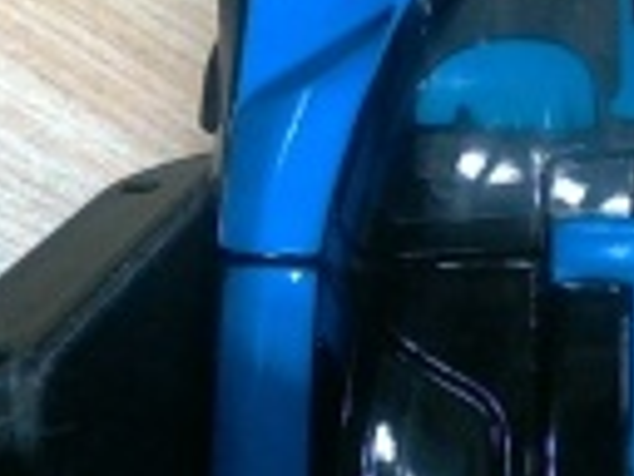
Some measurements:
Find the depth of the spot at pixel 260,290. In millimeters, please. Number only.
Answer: 75
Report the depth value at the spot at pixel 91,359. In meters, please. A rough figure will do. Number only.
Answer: 0.07
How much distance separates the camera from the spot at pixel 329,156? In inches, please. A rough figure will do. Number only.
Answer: 3
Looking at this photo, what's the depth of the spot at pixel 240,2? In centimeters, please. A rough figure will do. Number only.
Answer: 8
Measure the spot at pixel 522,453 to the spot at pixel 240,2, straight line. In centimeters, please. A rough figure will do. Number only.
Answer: 4
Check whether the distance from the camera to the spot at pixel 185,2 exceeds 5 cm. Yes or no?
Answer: yes
